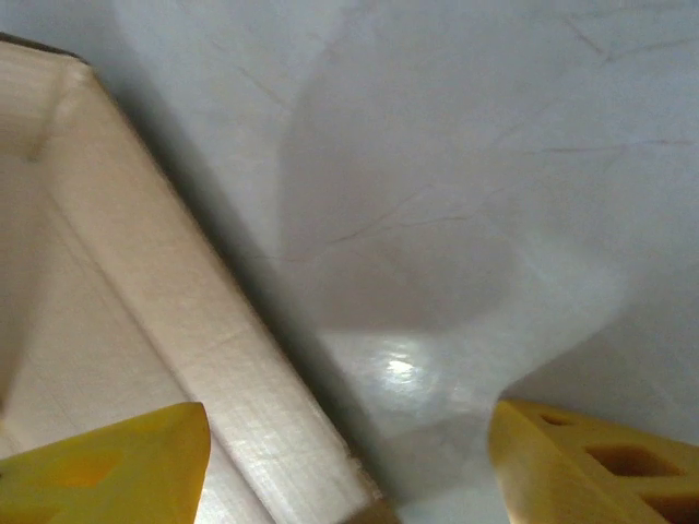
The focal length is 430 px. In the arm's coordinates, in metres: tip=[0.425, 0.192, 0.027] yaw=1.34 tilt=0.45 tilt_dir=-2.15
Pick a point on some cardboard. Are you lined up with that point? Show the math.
Cardboard: at (127, 321)
Where the gripper would land: (373, 392)
Offset right in the picture ≈ -0.087 m
Offset up in the picture ≈ 0.002 m
Picture right, in the arm's axes = (cos(yaw), sin(yaw)) = (cos(1.34), sin(1.34)) = (0.229, 0.973)
Picture up, in the arm's axes = (-sin(yaw), cos(yaw)) = (-0.973, 0.229)
Move = offset right · picture right + offset up · picture up = -0.087 · (0.229, 0.973) + 0.002 · (-0.973, 0.229) = (-0.022, -0.084) m
Target = tip + move = (0.425, 0.192) + (-0.022, -0.084) = (0.403, 0.108) m
Distance to move = √((-0.022)² + (-0.084)²) = 0.087 m
Lined up (within 0.02 m)? 0.087 ≥ 0.02, so no
